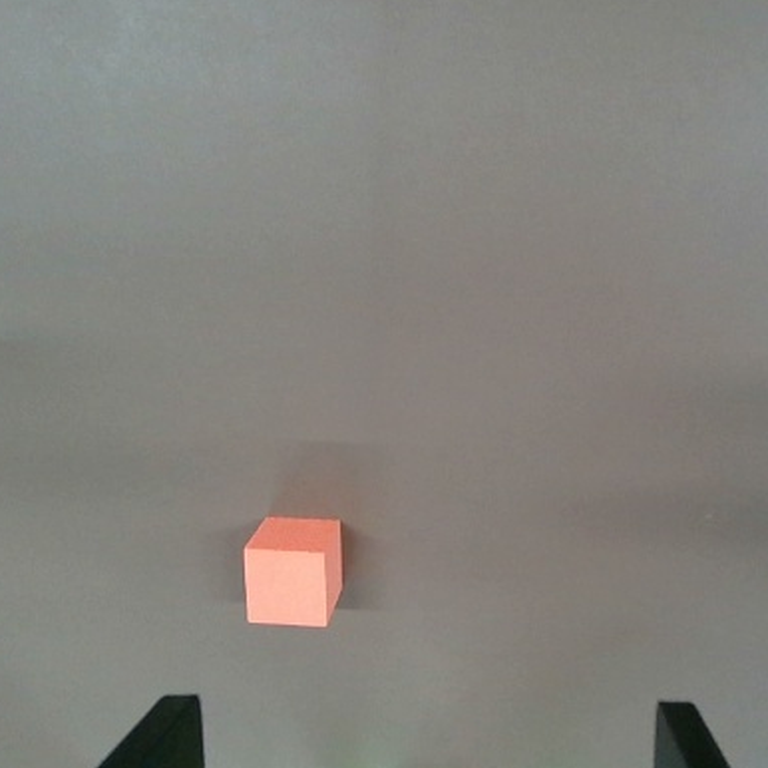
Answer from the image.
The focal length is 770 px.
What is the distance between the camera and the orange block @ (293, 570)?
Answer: About 570 millimeters.
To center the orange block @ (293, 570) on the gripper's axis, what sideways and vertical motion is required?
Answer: Left: 128 millimeters; down: 87 millimeters.
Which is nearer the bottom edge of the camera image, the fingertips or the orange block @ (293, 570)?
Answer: The fingertips.
